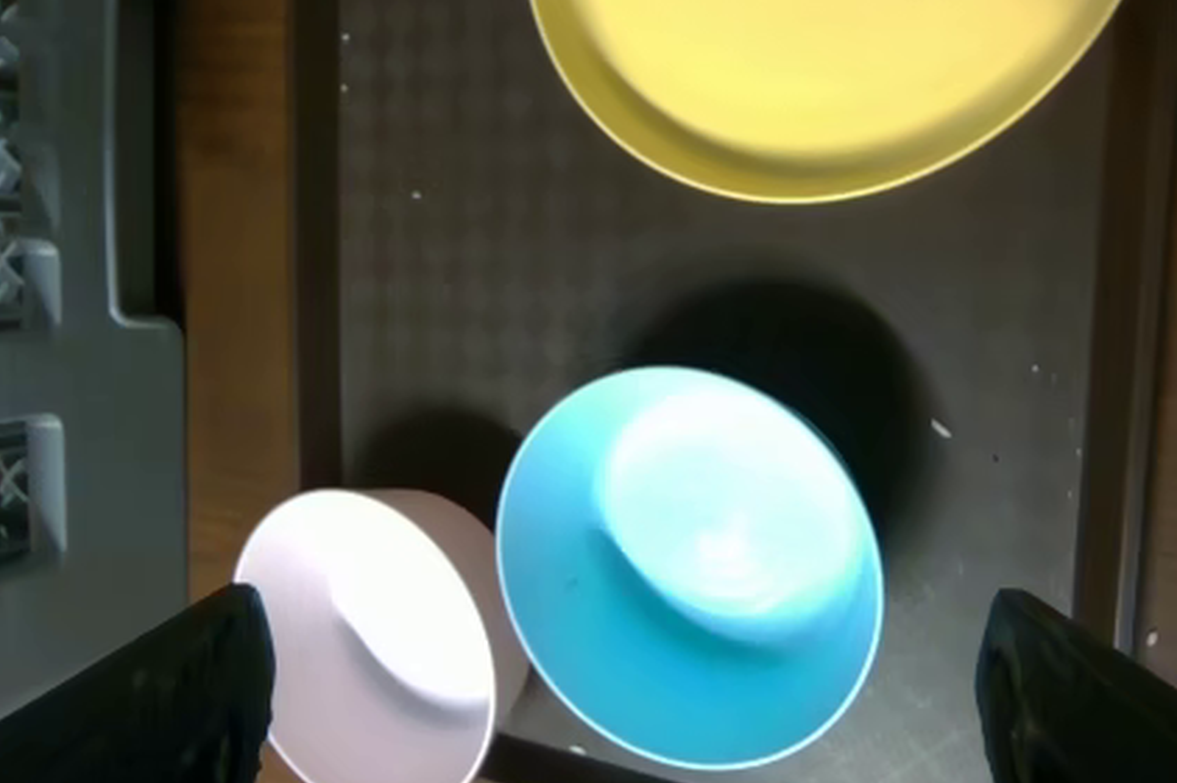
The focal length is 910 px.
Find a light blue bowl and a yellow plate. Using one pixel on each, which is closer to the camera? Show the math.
Light blue bowl: at (687, 539), depth: about 31.0 cm
Yellow plate: at (824, 1), depth: about 27.6 cm
Compare the depths: 27.6 < 31.0
Closer: yellow plate
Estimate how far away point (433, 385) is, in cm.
35.2
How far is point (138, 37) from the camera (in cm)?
38.3
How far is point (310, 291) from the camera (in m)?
0.38
